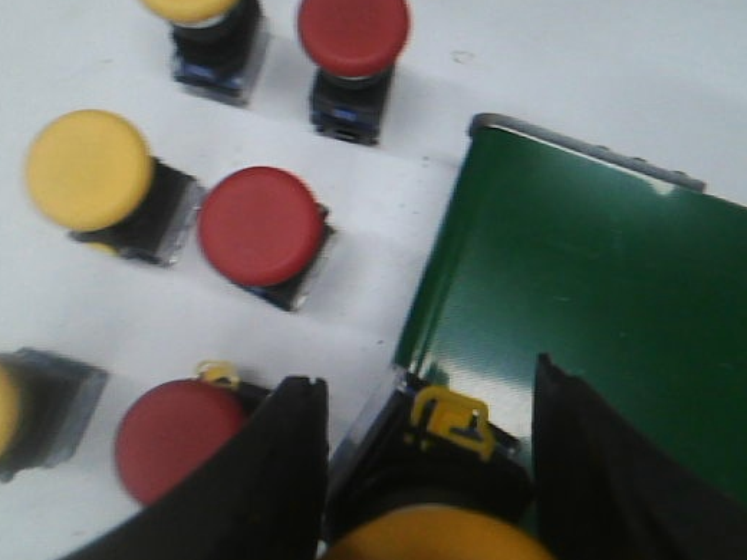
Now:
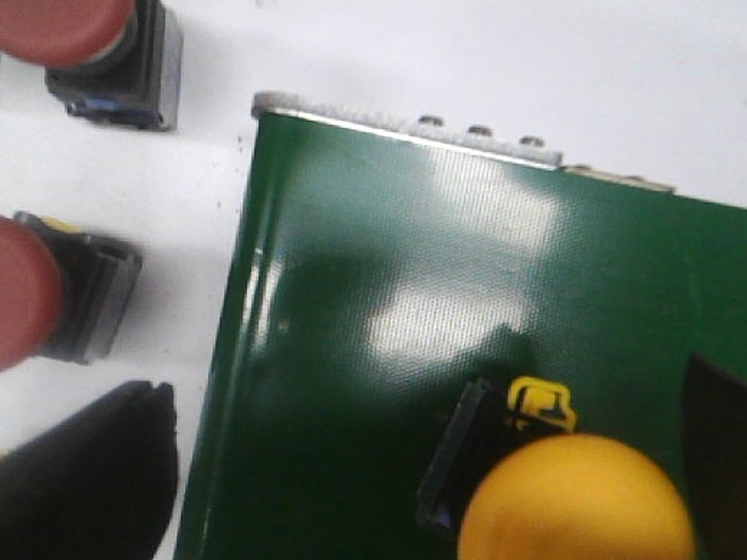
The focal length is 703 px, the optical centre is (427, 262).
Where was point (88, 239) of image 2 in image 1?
[322, 208]
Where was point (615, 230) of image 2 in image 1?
[741, 250]
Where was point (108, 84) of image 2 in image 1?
[355, 99]
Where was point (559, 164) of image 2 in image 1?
[702, 192]
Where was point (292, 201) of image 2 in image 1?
[495, 192]
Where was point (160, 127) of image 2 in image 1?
[372, 140]
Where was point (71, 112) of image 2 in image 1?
[311, 120]
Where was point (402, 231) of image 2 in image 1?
[574, 227]
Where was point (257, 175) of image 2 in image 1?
[470, 171]
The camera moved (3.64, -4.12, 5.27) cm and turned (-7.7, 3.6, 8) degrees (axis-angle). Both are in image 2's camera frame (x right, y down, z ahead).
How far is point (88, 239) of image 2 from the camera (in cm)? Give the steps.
In image 1: (322, 208)
Lens distortion: small
With the camera's turn undone = (322, 208) rotated by (7.7, -3.6, -8) degrees = (261, 129)
Parallax in x = 261 − 88 = 173 px
Pixels from centre = 261 − 427 = -166 px
Depth = (focal length × move right − pixels from centre × move ahead) ÷ parallax = (703 × 3.64 − (-166) × 5.27) ÷ 173 = (2558.92 − (-874.82)) ÷ 173 = 3433.74 ÷ 173 = 19.8 cm
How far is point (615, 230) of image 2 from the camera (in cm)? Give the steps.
In image 1: (741, 250)
Lens distortion: small
With the camera's turn undone = (741, 250) rotated by (7.7, -3.6, -8) degrees = (683, 116)
Parallax in y = 116 − 230 = -114 px
Pixels from centre = 116 − 262 = -146 px
Depth = (focal length × move down − pixels from centre × move ahead) ÷ parallax = (703 × (-4.12) − (-146) × 5.27) ÷ (-114) = (-2896.36 − (-769.42)) ÷ (-114) = -2126.94 ÷ (-114) = 18.7 cm
